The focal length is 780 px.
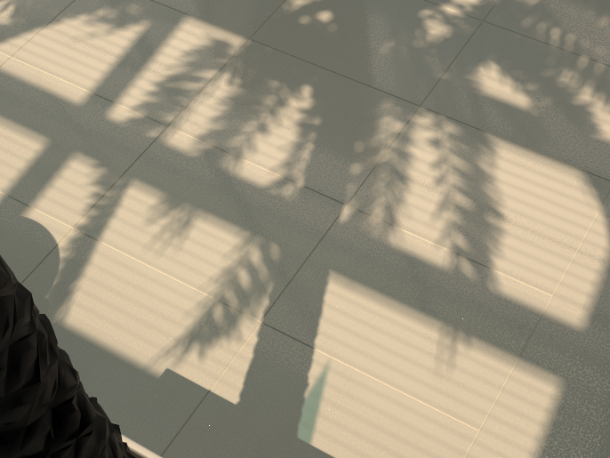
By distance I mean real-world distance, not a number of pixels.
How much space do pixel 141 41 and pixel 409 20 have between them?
62.9 inches

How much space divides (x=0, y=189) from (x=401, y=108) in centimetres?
220

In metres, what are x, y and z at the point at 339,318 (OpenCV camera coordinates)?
(0.16, 0.42, 3.65)

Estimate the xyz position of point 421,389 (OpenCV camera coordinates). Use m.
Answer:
(0.52, 0.71, 3.39)

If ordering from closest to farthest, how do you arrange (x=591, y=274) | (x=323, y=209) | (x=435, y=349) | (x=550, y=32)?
(x=435, y=349)
(x=591, y=274)
(x=323, y=209)
(x=550, y=32)

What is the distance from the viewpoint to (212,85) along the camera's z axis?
469 cm

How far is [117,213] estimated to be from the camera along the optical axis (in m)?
4.11

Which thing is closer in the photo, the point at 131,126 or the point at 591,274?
the point at 591,274

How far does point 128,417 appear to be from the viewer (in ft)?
11.0

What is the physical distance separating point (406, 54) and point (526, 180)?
1138mm

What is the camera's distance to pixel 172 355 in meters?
3.56

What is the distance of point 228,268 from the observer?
387cm

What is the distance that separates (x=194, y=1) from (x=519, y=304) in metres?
2.84

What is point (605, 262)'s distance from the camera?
3801 millimetres

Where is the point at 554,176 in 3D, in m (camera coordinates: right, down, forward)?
(1.31, -0.27, 4.17)

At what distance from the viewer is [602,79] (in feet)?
15.1

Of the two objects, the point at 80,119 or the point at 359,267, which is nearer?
the point at 359,267

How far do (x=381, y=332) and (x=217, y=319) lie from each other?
2.54ft

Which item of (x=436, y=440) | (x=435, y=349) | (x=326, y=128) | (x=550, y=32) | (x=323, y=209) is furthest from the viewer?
(x=550, y=32)

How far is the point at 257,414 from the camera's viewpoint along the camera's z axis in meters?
3.35

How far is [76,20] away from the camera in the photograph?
200 inches

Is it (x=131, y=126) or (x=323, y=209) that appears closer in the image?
(x=323, y=209)

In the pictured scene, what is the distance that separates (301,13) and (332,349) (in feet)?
7.79
